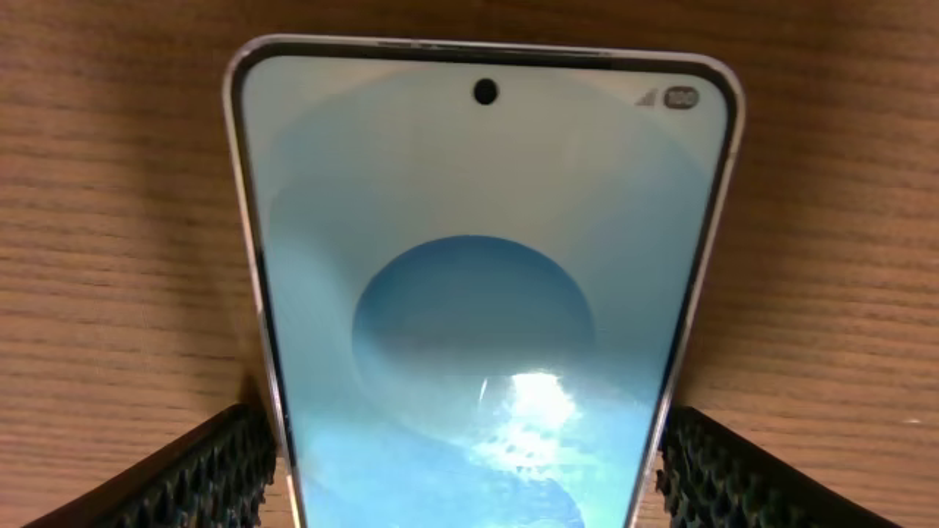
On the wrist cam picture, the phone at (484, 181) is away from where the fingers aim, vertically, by 0.052 m up.
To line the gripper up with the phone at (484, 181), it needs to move 0.003 m to the right.
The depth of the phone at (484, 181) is 0.071 m.
